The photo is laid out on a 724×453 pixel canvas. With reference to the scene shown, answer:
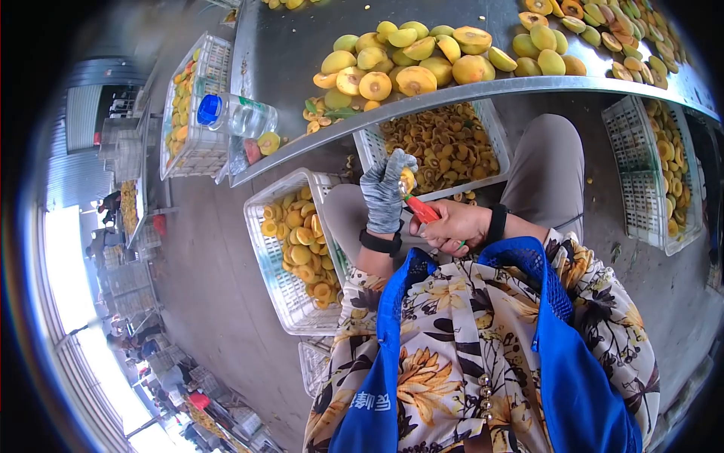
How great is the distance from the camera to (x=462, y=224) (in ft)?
0.949

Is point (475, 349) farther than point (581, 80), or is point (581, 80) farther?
point (581, 80)

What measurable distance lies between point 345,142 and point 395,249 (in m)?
0.603

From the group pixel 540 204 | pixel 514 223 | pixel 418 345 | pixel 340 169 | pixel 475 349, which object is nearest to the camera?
pixel 475 349

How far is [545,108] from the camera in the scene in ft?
1.882

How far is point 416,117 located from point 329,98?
372mm

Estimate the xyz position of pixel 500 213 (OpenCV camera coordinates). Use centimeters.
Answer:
(15.7, -2.8, 28.5)

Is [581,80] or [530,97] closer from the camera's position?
[581,80]

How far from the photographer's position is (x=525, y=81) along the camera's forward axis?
264mm

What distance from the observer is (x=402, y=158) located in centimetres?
30.8

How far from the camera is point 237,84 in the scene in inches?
19.75

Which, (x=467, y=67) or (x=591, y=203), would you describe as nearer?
(x=467, y=67)

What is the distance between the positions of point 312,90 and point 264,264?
60.5 centimetres

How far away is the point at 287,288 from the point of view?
0.830 meters

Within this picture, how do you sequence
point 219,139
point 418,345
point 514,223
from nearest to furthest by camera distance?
point 418,345
point 514,223
point 219,139

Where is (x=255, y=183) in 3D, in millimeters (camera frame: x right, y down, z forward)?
(-661, -262, 1042)

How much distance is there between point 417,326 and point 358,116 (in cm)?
34.8

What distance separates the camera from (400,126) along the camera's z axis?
72.2cm

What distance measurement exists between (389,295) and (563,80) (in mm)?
446

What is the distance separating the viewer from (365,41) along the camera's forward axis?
35.1 cm

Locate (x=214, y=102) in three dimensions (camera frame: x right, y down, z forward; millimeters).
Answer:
(-330, -257, 304)

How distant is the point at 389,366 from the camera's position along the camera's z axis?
180mm

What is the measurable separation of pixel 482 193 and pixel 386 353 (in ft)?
2.164
